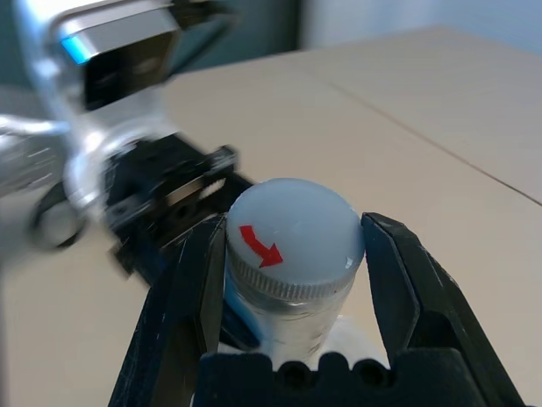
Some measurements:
I'd like the distance from the camera to the round grey cap @ [293, 235]. Answer in a sentence.
Along the camera's viewing axis, the round grey cap @ [293, 235] is 124 millimetres out.

I'd like the distance from the camera to pixel [193, 334]. Answer in a sentence.
Along the camera's viewing axis, pixel [193, 334] is 82 millimetres out.

I'd like the distance from the camera to pixel [400, 165]. Answer in a sentence.
Along the camera's viewing axis, pixel [400, 165] is 515 millimetres out.

